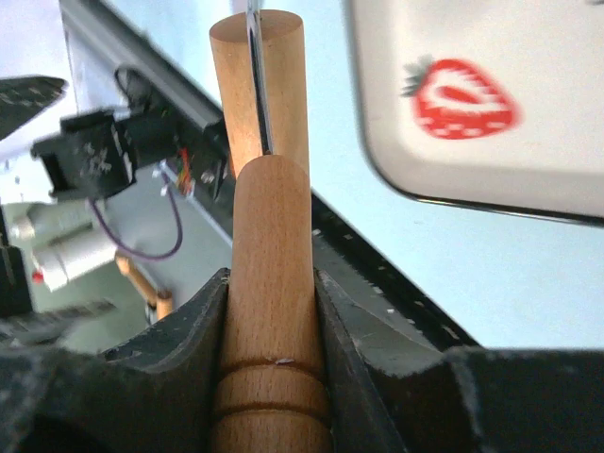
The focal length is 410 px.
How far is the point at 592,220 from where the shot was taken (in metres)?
0.219

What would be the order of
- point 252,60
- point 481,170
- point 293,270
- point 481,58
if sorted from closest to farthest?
point 293,270, point 252,60, point 481,58, point 481,170

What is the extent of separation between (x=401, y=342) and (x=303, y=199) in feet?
0.232

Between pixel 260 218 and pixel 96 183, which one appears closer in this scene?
pixel 260 218

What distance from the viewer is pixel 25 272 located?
0.668 feet

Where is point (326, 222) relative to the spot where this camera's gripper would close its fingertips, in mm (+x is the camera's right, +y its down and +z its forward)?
(33, -22, 231)

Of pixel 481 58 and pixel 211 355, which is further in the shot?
pixel 481 58

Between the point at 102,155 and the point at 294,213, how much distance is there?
33.2cm

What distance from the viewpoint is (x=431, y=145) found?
26.4 cm

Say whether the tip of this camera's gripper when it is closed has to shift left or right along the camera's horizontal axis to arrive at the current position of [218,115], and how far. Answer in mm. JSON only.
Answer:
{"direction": "left", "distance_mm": 78}

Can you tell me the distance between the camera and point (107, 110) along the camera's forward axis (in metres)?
0.414

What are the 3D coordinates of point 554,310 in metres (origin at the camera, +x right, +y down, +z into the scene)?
(0.152, 0.051, 0.255)

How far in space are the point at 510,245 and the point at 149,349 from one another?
9.49 inches

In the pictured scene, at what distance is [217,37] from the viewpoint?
0.544ft

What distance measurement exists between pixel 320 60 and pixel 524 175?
0.520 feet

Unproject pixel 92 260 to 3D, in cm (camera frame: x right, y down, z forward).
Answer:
(-45.1, 7.4, 84.2)

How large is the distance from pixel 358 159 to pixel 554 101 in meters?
0.133

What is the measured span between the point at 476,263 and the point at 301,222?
18.7 cm

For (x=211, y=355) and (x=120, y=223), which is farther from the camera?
(x=120, y=223)

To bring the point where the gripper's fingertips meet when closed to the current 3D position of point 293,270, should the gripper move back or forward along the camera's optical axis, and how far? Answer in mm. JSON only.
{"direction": "back", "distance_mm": 29}

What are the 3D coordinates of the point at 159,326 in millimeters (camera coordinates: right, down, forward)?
(-32, 22, 89)

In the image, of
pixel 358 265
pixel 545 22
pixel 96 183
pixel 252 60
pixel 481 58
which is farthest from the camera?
pixel 96 183

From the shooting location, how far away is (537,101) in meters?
0.214

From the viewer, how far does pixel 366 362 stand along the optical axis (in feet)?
0.230

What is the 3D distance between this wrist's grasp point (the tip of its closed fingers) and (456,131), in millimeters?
162

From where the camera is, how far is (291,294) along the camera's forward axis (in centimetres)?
11.4

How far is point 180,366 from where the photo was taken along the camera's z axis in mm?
68
